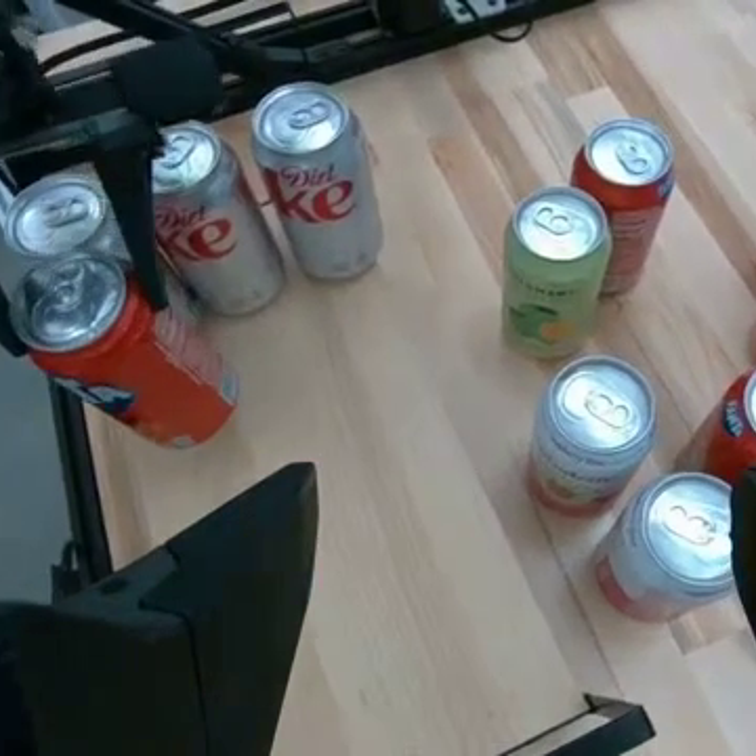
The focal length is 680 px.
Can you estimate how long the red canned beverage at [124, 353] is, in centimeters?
Approx. 12.8 centimeters
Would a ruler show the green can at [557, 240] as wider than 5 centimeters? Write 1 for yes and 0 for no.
1
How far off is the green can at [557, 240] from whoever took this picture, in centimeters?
Approx. 40.1 centimeters
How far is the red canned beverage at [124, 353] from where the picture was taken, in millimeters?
Approx. 318 millimeters
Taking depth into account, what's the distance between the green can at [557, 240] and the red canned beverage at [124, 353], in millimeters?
Approx. 241 millimeters
